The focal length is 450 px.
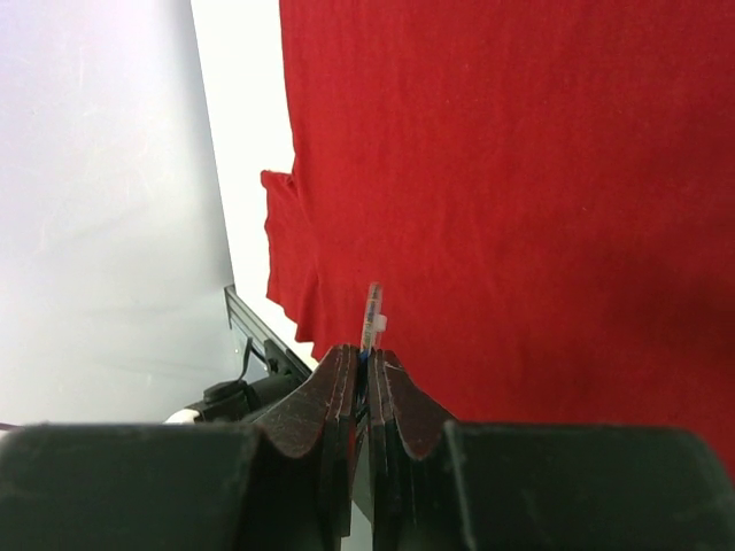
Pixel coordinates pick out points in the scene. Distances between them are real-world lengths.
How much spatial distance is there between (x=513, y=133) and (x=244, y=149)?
1.411ft

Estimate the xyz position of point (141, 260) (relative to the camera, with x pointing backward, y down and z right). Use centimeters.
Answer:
(-73.4, -2.3, -36.5)

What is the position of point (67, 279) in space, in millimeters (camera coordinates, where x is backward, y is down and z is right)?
(-683, 9, -455)

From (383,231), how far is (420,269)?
0.051m

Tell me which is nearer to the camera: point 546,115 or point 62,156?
point 546,115

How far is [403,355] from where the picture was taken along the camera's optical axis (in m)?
0.383

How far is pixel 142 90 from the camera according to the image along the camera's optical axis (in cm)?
65.0

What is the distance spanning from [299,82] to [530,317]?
0.299 meters

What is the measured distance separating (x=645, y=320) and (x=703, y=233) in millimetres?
46

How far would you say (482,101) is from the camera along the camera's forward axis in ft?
0.826

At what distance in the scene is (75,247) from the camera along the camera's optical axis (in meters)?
0.673

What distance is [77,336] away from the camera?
28.35 inches

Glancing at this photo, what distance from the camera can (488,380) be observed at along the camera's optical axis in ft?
0.992

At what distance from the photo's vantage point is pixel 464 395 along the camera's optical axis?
0.327 metres

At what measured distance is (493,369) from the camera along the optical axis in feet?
0.969

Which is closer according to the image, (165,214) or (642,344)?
(642,344)

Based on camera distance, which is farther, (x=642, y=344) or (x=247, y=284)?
(x=247, y=284)
